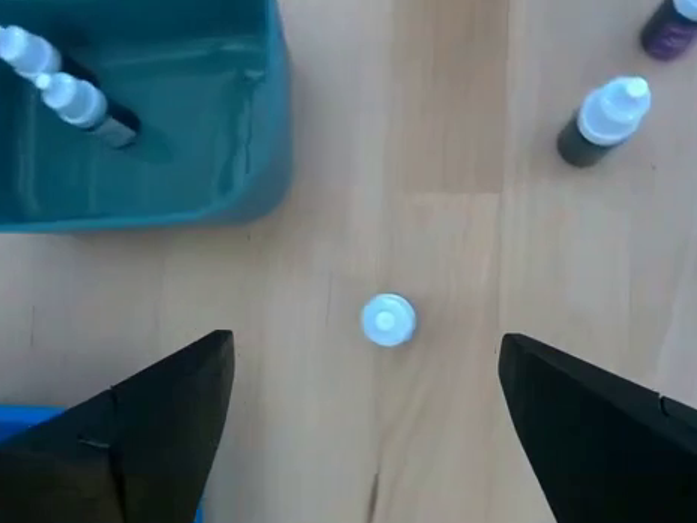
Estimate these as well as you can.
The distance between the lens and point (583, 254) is 189 millimeters.
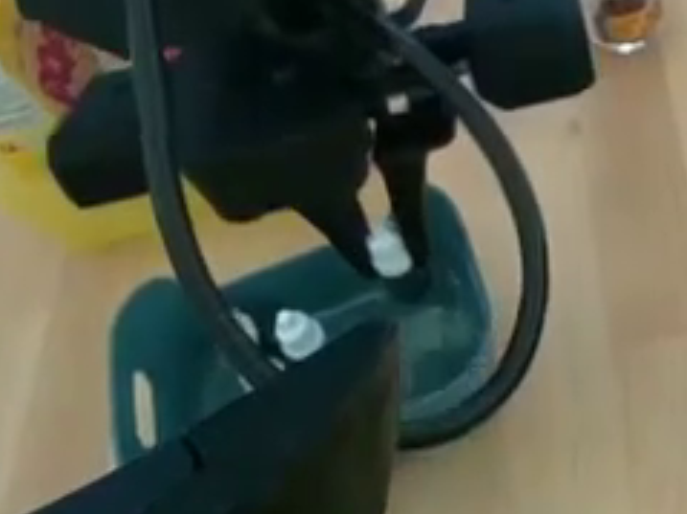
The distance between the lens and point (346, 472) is 88 millimeters.
